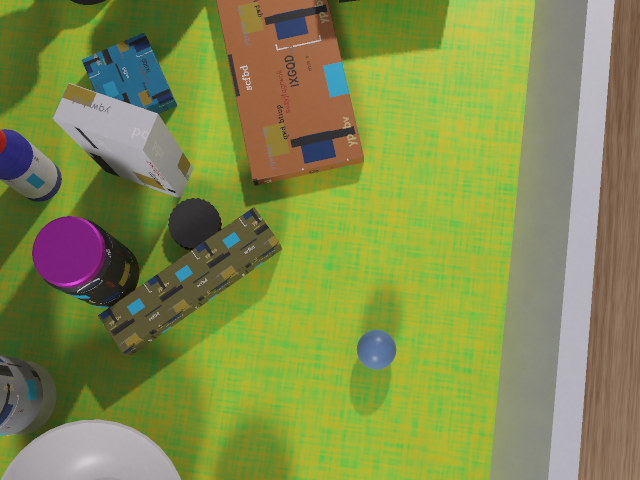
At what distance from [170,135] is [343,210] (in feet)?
0.67

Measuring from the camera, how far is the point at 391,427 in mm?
902

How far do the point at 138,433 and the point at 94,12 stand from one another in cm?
47.6

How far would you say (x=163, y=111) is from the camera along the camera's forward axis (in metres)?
0.98

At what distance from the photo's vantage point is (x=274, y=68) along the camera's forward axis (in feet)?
3.17

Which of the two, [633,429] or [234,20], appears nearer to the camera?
[234,20]

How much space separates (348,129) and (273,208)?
0.379ft

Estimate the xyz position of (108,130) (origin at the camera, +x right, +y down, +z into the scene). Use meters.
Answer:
(-0.188, -0.097, 0.797)

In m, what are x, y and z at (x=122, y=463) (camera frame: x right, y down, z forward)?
(-0.198, 0.224, 0.899)

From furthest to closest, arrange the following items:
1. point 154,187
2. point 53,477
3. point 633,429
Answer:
point 633,429 > point 154,187 > point 53,477

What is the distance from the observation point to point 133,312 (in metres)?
0.90

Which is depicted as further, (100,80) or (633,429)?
(633,429)

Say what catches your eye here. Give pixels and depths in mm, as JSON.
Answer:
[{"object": "box", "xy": [124, 139], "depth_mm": 795}, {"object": "cap", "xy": [193, 222], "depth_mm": 940}]

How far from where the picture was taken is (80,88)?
31.76 inches

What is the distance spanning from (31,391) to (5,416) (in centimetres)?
5.1

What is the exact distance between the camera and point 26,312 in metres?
0.94

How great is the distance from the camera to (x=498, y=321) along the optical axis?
919 millimetres

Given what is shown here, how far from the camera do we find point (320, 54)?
966 mm
